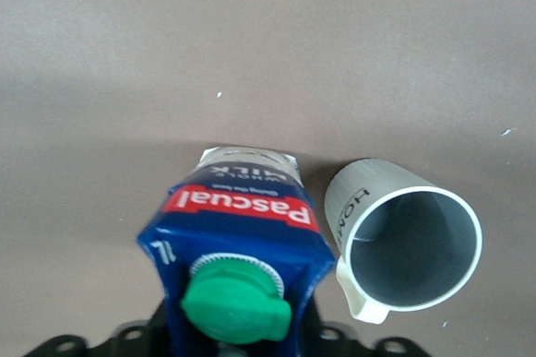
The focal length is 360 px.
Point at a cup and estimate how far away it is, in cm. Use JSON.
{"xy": [399, 235], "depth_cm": 28.9}
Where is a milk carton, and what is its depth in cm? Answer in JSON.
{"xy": [239, 235], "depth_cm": 11.8}
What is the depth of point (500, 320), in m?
0.335
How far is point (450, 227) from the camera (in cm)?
23.3
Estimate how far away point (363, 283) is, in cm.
22.7
